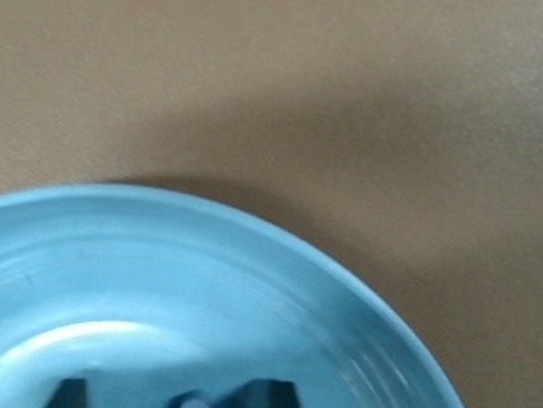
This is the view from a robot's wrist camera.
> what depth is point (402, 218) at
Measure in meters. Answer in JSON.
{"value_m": 0.162}
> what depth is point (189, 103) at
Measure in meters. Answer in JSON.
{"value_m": 0.159}
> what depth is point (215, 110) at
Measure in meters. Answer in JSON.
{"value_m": 0.159}
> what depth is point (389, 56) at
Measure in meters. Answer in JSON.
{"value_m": 0.161}
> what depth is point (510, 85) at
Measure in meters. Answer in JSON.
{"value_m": 0.163}
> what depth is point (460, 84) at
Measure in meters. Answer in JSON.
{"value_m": 0.162}
